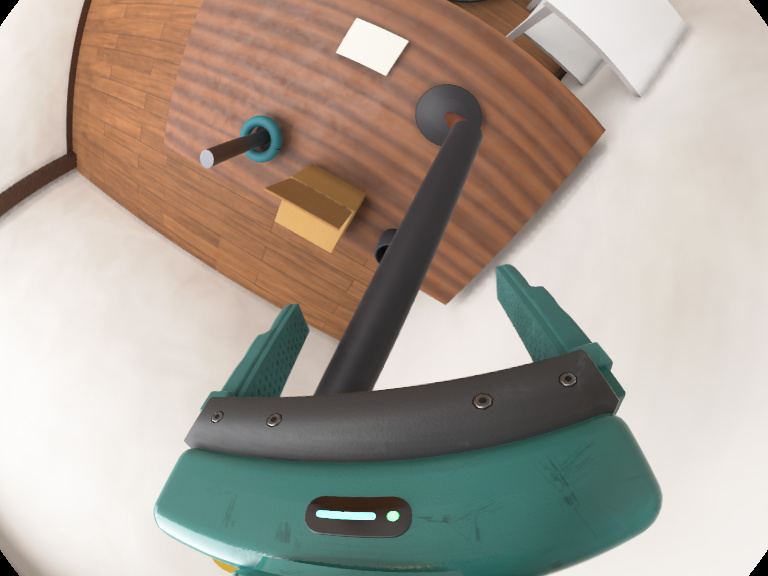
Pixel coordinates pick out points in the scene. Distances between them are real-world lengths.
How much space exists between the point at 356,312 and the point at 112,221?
2.842 meters

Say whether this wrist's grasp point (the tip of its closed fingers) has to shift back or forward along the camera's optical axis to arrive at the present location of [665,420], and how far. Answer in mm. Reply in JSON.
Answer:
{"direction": "forward", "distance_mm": 21}

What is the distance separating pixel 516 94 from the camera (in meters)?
0.424

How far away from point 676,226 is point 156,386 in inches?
84.55

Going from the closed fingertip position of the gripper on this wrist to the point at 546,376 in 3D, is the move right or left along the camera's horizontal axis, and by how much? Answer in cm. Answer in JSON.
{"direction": "right", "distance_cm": 3.0}

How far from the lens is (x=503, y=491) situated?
3.5 cm

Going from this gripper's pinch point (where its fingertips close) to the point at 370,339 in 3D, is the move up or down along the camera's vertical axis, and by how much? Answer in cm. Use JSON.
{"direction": "down", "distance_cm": 1.9}

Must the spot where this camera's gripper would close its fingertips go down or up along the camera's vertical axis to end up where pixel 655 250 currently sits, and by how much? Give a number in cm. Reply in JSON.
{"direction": "up", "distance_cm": 6.4}

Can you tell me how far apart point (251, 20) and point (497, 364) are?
0.944 metres

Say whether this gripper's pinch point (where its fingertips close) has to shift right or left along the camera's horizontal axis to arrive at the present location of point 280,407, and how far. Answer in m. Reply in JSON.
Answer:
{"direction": "left", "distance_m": 0.034}

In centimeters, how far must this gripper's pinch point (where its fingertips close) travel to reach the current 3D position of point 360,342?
3.1

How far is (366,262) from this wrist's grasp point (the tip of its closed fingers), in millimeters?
1554

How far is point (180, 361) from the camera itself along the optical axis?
1401 mm

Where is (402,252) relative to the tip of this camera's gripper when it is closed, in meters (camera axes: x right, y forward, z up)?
(0.003, 0.002, 0.027)

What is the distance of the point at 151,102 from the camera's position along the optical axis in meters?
1.141

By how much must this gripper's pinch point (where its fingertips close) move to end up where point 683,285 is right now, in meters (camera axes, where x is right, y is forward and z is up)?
(0.387, 0.064, 0.010)

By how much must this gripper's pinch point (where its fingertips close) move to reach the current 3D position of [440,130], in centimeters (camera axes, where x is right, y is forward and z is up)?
(10.5, 33.5, 31.9)

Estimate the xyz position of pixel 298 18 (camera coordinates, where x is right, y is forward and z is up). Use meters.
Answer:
(-0.181, 0.377, 0.571)

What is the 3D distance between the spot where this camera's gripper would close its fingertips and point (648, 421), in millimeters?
339

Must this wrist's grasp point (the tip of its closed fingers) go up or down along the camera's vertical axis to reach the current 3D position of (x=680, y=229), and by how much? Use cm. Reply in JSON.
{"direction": "up", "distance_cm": 9.3}
